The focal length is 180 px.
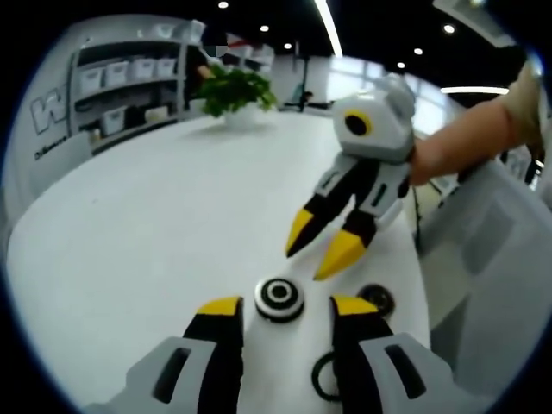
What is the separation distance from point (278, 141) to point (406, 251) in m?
0.517

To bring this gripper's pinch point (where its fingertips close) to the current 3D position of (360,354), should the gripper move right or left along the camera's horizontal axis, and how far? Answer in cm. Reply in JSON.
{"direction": "right", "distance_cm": 2.6}

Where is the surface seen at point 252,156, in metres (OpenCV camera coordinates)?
(-0.077, -0.139, 0.441)

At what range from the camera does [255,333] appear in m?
0.124

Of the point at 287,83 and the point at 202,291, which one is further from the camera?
the point at 287,83

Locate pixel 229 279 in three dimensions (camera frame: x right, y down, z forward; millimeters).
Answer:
(-51, 65, 165)

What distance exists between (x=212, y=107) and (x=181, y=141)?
204mm

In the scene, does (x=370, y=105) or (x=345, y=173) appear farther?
(x=345, y=173)

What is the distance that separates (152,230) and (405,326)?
0.320 m

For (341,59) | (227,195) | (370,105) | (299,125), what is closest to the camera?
(370,105)

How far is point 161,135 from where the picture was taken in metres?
0.671

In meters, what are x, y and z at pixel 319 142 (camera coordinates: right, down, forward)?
(0.135, -0.254, 0.633)

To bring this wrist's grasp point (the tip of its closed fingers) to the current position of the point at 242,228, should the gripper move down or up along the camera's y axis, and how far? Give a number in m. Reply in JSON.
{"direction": "up", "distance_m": 0.037}

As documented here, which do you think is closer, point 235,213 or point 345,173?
point 345,173

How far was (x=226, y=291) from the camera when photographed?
0.154m

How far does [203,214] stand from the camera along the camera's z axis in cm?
24.1

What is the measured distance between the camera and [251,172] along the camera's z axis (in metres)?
0.365

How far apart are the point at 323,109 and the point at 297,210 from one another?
131.48 inches

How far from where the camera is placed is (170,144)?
531 millimetres

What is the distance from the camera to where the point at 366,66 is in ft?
10.424

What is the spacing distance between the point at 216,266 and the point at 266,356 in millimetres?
103

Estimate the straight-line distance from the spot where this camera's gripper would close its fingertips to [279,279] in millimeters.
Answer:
35

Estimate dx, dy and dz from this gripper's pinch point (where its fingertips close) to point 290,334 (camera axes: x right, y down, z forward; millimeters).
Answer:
(2, 42, 10)

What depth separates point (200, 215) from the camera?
23.9 cm

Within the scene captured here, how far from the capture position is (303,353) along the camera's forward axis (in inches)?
4.42

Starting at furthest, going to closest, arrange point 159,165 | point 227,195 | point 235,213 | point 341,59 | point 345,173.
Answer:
point 341,59
point 159,165
point 227,195
point 235,213
point 345,173

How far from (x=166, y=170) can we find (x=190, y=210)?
196 millimetres
